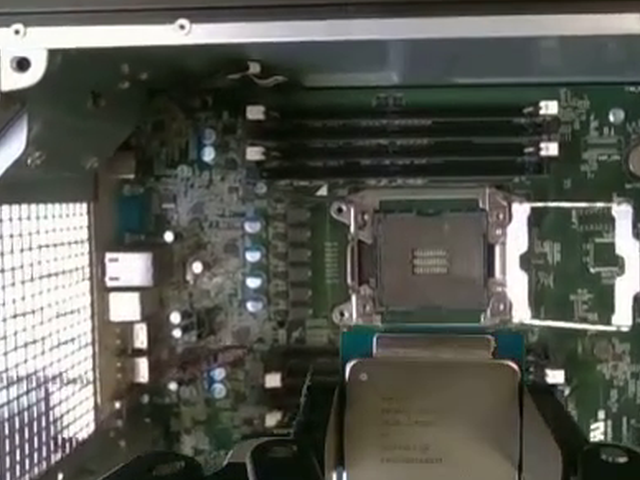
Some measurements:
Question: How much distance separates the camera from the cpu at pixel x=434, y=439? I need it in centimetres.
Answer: 16.0 cm

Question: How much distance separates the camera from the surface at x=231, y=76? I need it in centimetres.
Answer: 30.7 cm

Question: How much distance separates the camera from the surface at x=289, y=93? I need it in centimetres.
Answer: 33.7 cm

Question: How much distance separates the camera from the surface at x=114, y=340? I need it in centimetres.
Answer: 34.1 cm

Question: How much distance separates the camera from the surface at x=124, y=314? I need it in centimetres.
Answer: 33.2 cm

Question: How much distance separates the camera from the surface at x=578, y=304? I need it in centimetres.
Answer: 33.6 cm

